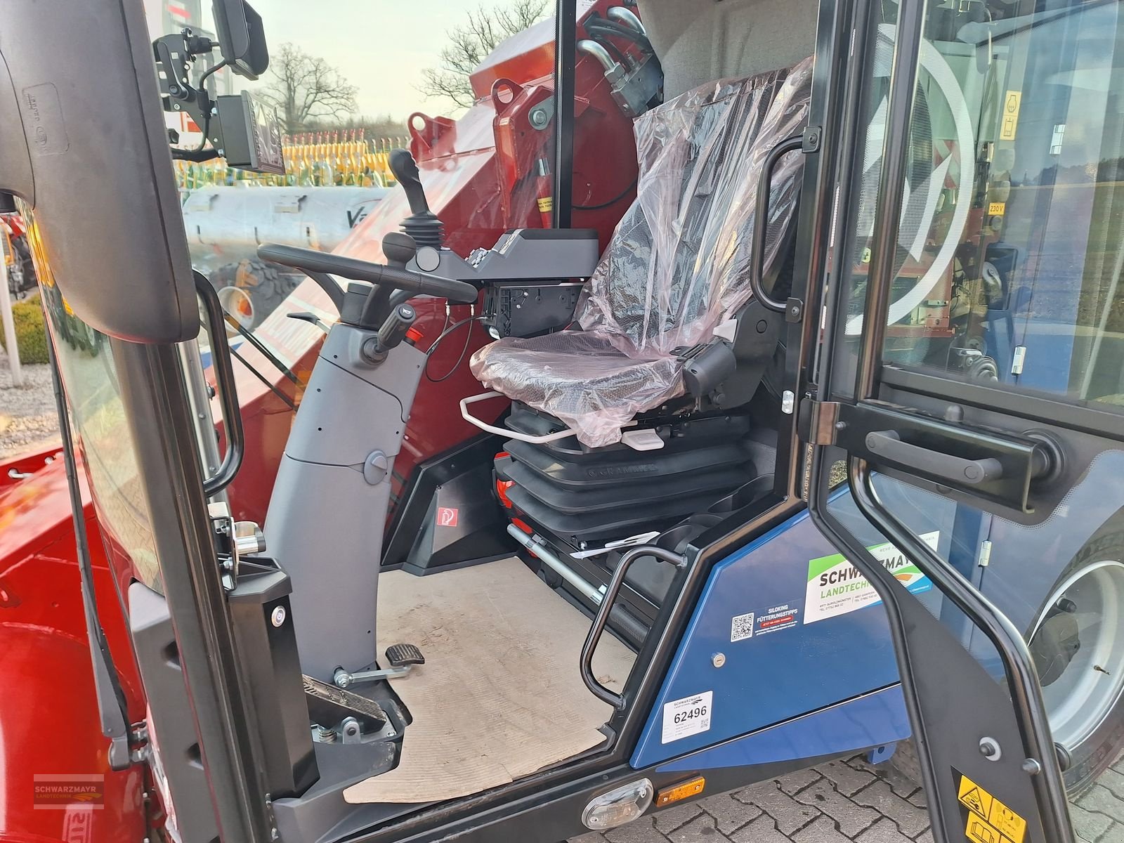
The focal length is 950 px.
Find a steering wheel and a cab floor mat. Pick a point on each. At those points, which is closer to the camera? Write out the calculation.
Steering wheel: at (363, 272), depth ≈ 171.3 cm
Cab floor mat: at (488, 680), depth ≈ 195.8 cm
Comparison: 171.3 < 195.8
Closer: steering wheel
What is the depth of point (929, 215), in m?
1.300
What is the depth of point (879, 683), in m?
1.886
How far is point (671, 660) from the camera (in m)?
1.697
